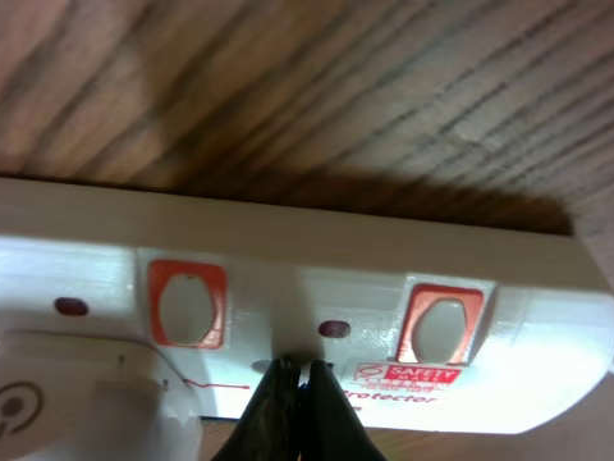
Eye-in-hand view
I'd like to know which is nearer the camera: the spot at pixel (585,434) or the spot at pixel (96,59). spot at pixel (96,59)
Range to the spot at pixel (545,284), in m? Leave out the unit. 0.088
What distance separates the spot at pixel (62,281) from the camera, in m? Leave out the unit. 0.083
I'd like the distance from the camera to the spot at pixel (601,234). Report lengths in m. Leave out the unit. 0.102
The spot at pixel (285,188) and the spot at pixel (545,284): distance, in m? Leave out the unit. 0.059
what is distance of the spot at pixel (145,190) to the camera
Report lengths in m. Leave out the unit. 0.094
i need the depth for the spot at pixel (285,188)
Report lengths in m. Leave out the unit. 0.093
